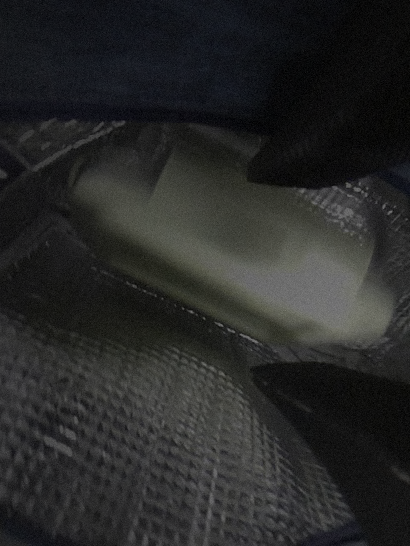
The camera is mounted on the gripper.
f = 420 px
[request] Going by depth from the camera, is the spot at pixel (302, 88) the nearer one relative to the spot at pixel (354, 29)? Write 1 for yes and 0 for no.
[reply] 0
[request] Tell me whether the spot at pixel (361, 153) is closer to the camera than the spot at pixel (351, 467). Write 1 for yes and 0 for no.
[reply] 0
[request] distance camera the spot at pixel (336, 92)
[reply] About 76 mm.
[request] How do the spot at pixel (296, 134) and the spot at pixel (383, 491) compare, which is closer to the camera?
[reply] That would be the spot at pixel (383, 491).
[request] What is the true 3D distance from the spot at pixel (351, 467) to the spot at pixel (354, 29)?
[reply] Straight line: 73 mm.
